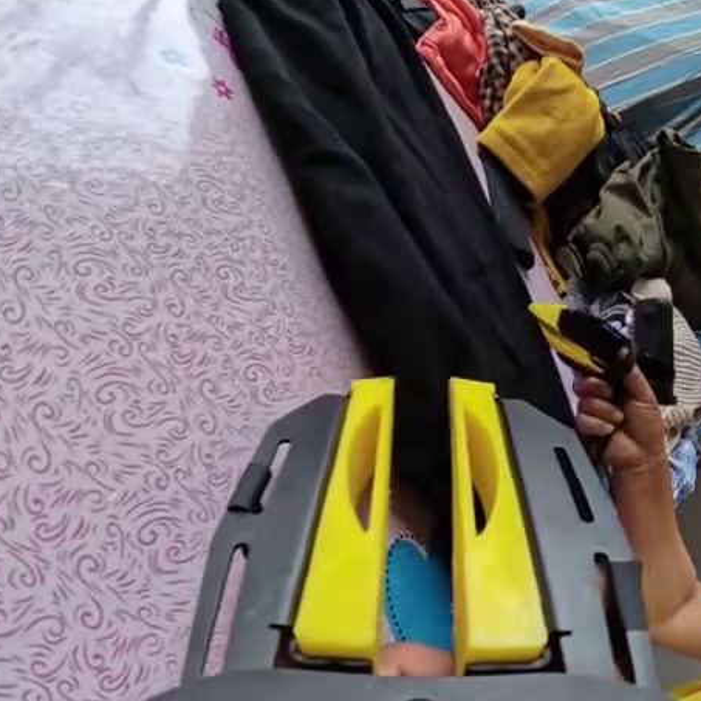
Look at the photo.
Question: Who's farther from the camera here, the point at 500,474 or the point at 621,382? Answer in JSON.
Answer: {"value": "point at 621,382"}

Question: Who's farther from the camera here, the point at 166,499 or the point at 570,297? Answer in JSON.
Answer: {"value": "point at 570,297"}

Question: Who's farther from the camera here, the point at 556,325 or the point at 144,300? Answer in JSON.
Answer: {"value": "point at 556,325"}

Question: What is the direct line distance between the point at 500,474 and the point at 621,382? Measure in inches. Answer in JSON.
Answer: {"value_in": 11.6}

Question: I need to know if the point at 625,266 is closer than 40 in to the camera. Answer in JSON.
Answer: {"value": true}

